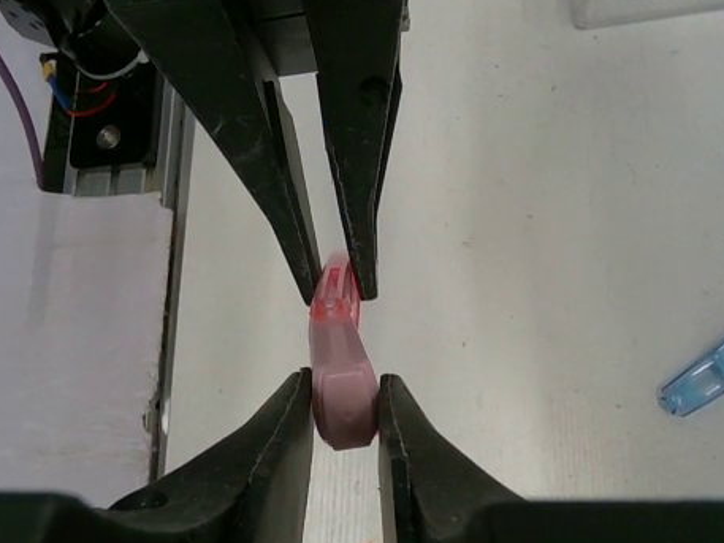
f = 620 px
How far from the camera would you say the spot at 599,423 is?

364 mm

How far are the spot at 129,37 and the spot at 460,73 from each other?

245 mm

Can you measure the spot at 691,124 to the spot at 312,246?

322 mm

What depth does the camera see the spot at 650,263 at?

386 mm

Is the spot at 691,124 farther from the camera than the spot at 312,246?

yes

The spot at 460,73 is less than 700 mm from camera, true?

yes

